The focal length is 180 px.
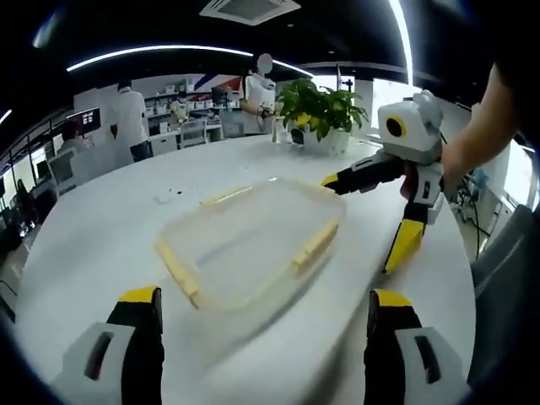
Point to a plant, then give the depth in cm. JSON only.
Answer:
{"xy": [321, 110], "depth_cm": 56.3}

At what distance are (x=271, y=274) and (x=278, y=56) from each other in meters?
5.715

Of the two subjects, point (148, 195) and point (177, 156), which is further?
point (177, 156)

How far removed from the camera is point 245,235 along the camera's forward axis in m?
0.243

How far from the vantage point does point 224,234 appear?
244mm

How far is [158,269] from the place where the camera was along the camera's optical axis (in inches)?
7.05

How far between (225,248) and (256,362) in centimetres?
14.5

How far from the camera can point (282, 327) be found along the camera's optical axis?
0.428 ft

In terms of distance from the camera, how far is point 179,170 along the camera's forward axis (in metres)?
0.515

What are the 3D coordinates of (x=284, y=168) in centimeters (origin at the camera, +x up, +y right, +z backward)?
(11.7, 5.0, -51.0)

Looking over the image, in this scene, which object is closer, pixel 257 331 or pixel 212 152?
pixel 257 331

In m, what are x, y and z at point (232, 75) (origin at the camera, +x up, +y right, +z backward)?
(4.148, -1.098, -4.366)

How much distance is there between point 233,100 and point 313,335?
4.587 metres

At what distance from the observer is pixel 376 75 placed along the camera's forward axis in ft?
10.600

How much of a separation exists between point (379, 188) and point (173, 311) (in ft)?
1.628

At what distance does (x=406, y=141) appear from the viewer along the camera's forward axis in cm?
13.9

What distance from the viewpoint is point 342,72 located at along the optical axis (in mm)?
3859

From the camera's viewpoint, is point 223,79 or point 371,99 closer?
point 371,99

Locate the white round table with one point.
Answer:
[101, 245]
